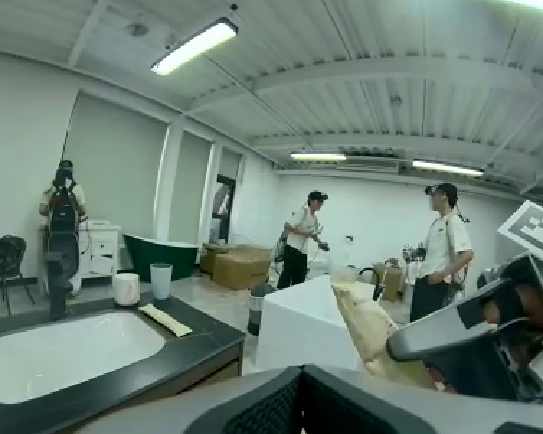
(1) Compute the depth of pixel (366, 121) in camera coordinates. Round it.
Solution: 3.2 m
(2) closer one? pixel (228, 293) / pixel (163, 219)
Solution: pixel (228, 293)
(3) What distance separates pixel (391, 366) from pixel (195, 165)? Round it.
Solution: 4.5 m
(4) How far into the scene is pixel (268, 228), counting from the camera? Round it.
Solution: 6.0 m
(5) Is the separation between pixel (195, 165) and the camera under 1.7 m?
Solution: no
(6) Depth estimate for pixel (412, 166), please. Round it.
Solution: 4.2 m
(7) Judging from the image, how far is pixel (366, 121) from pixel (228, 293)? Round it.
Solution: 3.4 m
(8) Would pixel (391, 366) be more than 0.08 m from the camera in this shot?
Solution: yes
